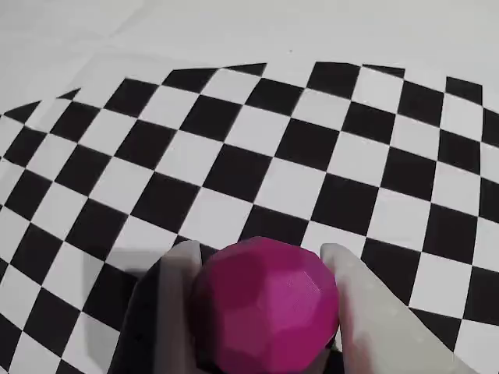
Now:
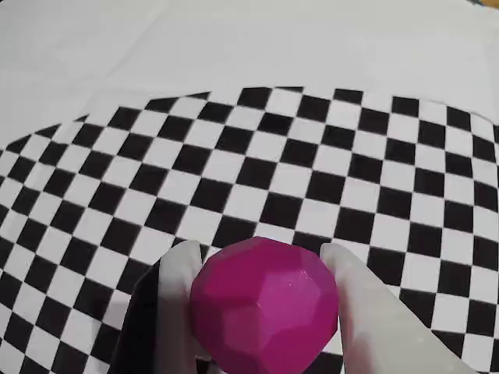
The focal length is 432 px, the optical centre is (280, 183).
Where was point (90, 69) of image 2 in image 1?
[90, 26]
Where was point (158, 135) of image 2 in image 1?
[183, 128]
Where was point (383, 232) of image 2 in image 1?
out of view
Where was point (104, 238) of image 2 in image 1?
[89, 299]
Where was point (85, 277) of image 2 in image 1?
[60, 359]
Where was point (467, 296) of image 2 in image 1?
out of view
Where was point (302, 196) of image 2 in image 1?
[419, 248]
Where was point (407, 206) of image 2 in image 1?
out of view
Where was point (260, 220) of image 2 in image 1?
hidden
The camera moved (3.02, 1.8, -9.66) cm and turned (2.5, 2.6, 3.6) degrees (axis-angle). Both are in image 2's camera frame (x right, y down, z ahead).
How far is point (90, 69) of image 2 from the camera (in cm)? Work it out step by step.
Same point in image 1: (90, 26)
Lens distortion: too large to triangulate
Depth ≈ 30.2 cm
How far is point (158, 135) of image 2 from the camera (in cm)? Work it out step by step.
Same point in image 1: (183, 128)
Lens distortion: too large to triangulate
Depth ≈ 26.1 cm
